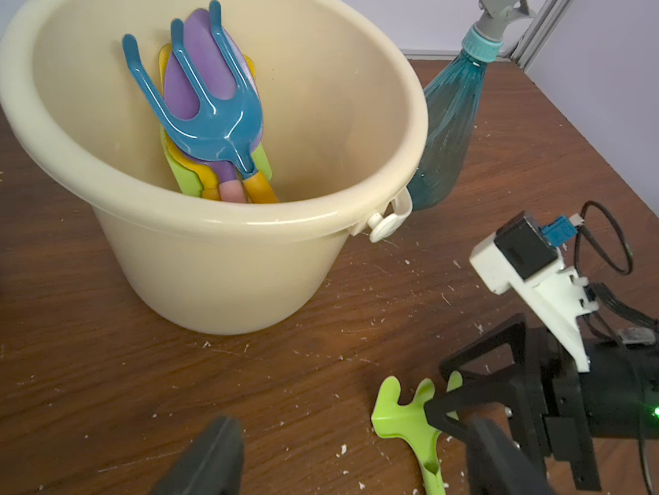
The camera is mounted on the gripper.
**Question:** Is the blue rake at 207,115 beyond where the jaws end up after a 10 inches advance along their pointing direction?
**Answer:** No

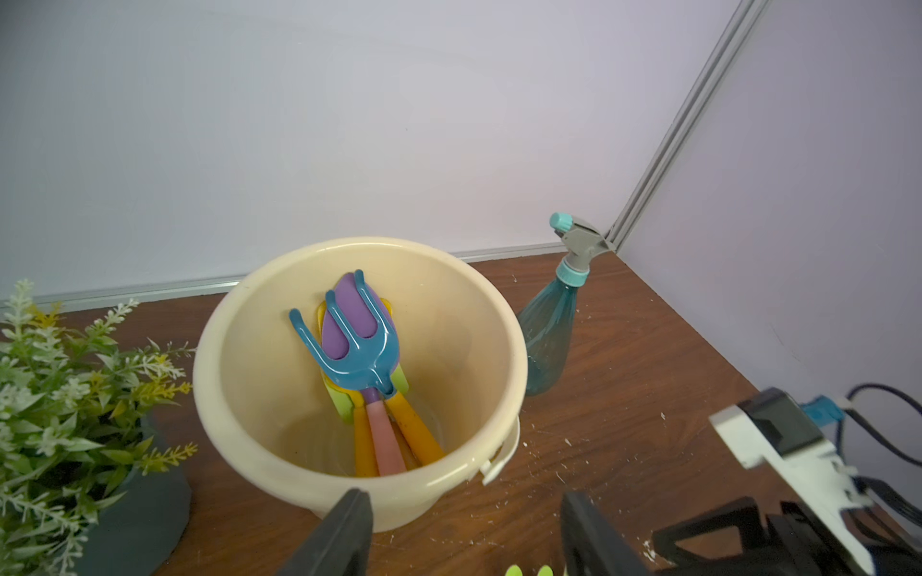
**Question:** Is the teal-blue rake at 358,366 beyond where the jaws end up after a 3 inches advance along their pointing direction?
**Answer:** Yes

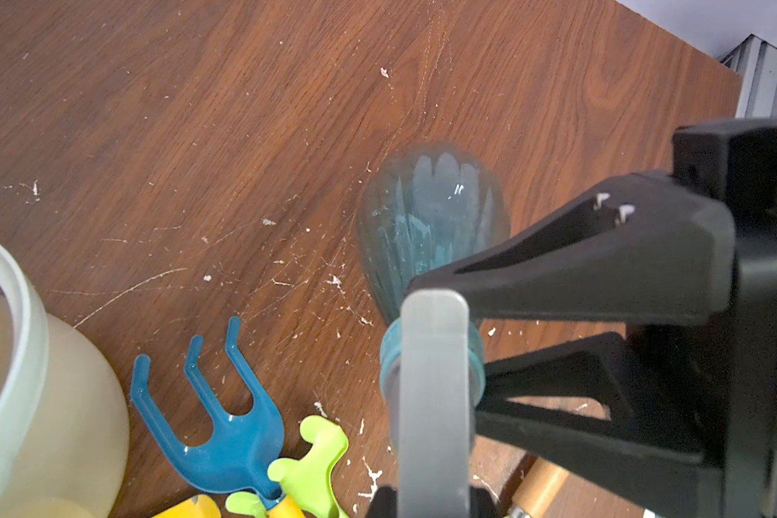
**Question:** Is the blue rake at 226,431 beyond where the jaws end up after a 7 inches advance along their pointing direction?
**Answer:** No

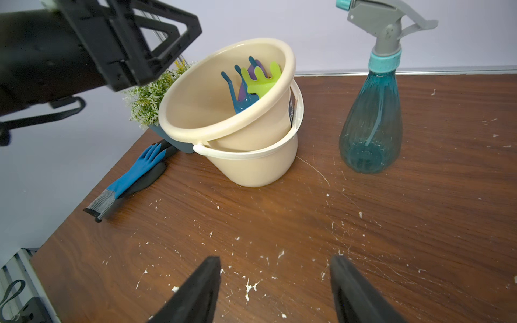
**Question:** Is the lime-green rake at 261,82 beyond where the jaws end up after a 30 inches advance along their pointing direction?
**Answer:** No

